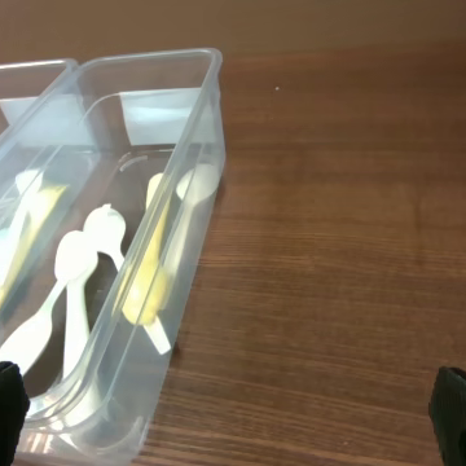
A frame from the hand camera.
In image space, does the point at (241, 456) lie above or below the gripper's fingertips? The point at (241, 456) appears below the gripper's fingertips in the picture.
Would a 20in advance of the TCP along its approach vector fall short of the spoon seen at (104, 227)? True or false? False.
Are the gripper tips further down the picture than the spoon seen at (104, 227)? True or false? True.
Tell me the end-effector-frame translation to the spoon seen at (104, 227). In the gripper's frame, the offset from the fingertips to the spoon seen at (104, 227) is 4.1in to the left, 2.7in down and 9.5in forward.
